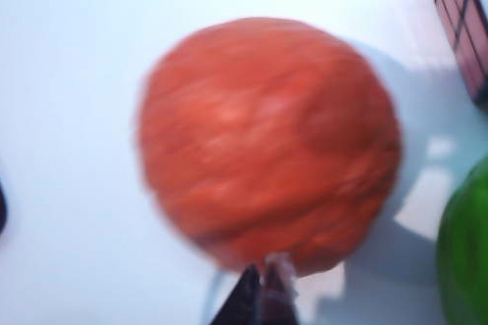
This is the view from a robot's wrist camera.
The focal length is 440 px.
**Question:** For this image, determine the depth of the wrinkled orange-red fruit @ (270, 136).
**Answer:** 9.8 cm

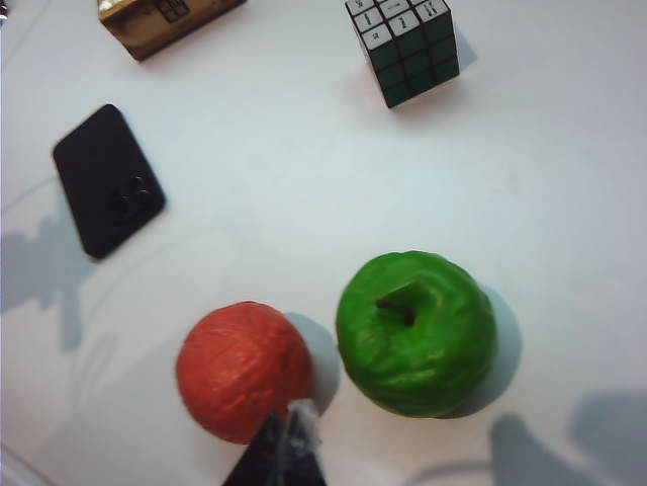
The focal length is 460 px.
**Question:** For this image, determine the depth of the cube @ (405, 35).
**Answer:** 30.0 cm

